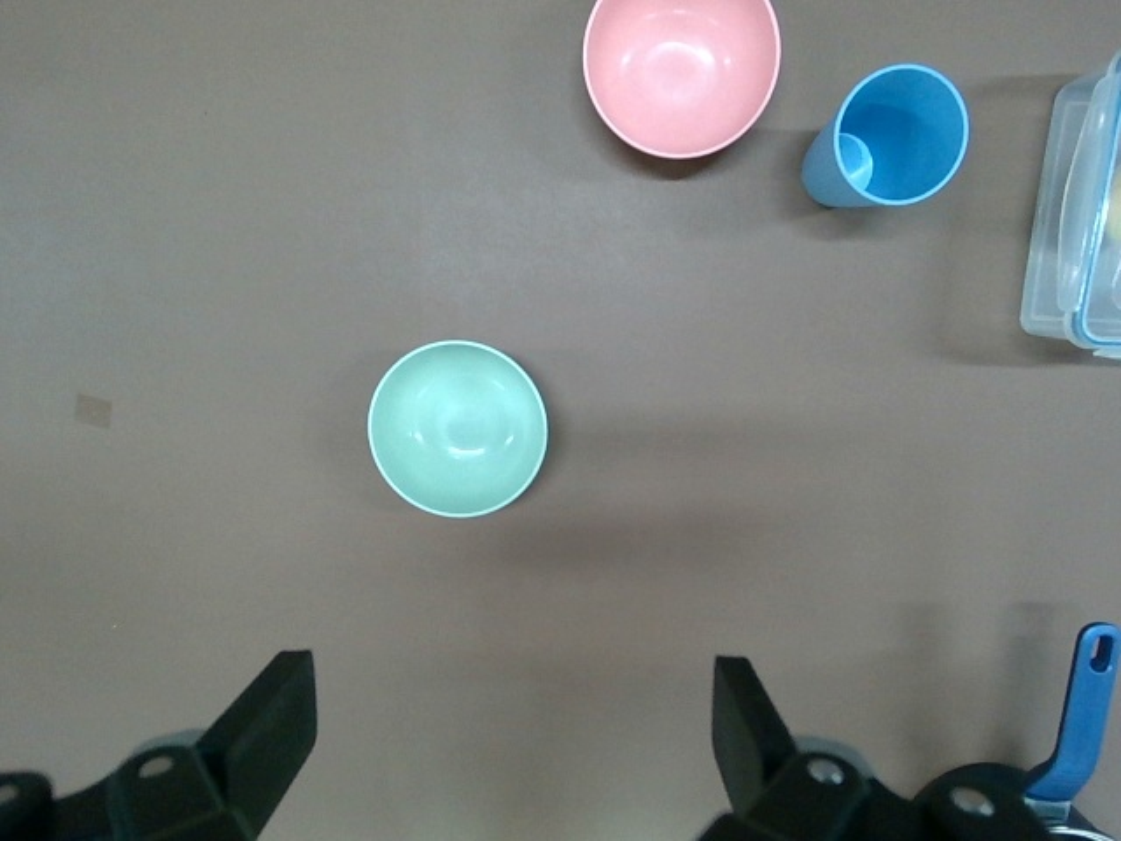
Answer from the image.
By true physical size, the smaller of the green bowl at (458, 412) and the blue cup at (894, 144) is the blue cup.
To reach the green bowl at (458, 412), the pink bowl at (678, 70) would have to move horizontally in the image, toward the left.
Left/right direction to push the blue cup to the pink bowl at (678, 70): left.
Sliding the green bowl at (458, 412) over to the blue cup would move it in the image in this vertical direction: up.
